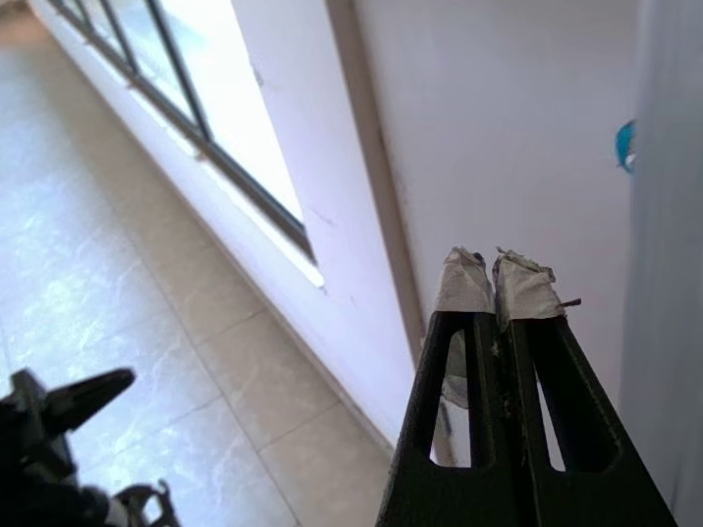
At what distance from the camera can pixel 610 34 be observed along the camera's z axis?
1.477 feet

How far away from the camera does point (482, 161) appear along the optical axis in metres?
0.664

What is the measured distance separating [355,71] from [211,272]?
1.851 metres

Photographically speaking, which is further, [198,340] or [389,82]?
[198,340]

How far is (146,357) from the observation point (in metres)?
2.316

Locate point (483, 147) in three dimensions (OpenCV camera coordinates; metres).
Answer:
(0.135, -0.120, 0.651)

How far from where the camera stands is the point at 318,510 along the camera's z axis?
1.674 meters

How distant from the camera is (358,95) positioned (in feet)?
2.724

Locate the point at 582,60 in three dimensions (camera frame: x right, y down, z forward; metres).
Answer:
(0.179, -0.159, 0.483)

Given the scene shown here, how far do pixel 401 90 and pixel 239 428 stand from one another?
1.471 meters

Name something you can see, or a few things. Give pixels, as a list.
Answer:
- tiled corridor floor [53,237]

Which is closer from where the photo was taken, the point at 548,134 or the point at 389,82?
the point at 548,134

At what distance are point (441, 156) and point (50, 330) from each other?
7.358 feet

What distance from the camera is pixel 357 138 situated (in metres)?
0.863

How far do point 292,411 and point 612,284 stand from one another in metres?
1.534

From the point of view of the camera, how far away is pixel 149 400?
2.167 meters

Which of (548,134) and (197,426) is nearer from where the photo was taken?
(548,134)

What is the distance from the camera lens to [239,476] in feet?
6.035
